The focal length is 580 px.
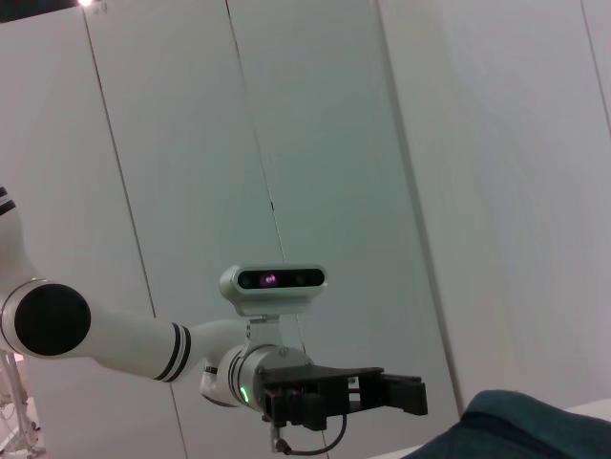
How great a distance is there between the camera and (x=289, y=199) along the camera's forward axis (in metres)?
1.635

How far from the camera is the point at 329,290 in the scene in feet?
5.271

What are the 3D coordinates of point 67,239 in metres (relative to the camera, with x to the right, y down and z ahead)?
(-0.677, 0.022, 1.614)

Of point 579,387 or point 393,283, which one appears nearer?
point 579,387

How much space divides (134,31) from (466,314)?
1181mm

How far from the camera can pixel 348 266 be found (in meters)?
1.610

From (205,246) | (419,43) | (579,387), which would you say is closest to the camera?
(579,387)

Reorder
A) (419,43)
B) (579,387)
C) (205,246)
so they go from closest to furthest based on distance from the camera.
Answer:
(579,387) → (419,43) → (205,246)

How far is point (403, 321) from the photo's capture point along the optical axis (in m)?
1.587

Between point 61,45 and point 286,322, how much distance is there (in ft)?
3.277

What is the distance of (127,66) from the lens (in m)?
1.644

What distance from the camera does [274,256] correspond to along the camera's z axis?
1624mm

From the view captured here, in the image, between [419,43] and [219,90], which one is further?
[219,90]

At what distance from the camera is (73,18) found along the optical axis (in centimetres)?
163.2

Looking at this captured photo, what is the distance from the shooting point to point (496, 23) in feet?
3.067

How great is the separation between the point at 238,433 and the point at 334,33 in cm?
114.1

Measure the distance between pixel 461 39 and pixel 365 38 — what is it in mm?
608

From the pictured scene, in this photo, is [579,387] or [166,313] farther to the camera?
[166,313]

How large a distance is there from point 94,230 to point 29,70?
0.484 metres

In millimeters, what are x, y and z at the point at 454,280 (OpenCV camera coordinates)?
(340, 117, 1377)

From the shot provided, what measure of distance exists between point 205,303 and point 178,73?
0.656 m

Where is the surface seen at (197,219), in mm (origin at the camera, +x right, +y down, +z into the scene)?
(-324, -34, 1635)

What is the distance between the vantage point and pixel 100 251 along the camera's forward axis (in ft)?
5.308
